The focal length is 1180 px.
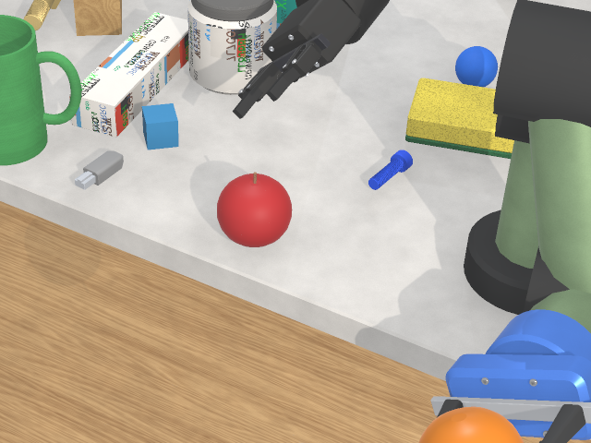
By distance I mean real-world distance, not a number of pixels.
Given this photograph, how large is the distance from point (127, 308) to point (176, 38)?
1.04 metres

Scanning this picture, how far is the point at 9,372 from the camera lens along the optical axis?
2.02 metres

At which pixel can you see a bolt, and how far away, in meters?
[40, 12], 1.253 meters

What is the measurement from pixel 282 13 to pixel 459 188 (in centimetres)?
28.7

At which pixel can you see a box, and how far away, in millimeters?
(133, 75), 1136 millimeters

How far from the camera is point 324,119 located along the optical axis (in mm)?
1155

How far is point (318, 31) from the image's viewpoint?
1003 millimetres

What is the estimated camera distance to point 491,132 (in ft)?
3.61

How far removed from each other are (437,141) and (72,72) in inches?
13.62

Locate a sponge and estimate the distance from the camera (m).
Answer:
(455, 118), 1.112 m

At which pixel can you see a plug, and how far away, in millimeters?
(100, 170), 1053 millimeters

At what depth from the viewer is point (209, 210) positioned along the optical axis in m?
1.04

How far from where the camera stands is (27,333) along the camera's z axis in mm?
2097

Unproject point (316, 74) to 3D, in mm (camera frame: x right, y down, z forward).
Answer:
(21, -152, 1218)

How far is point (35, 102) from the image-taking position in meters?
1.06

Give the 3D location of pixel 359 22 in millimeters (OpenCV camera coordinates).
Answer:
(56, -173, 1027)

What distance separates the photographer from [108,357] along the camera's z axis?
2.06 meters

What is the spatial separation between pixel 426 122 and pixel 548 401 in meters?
0.41
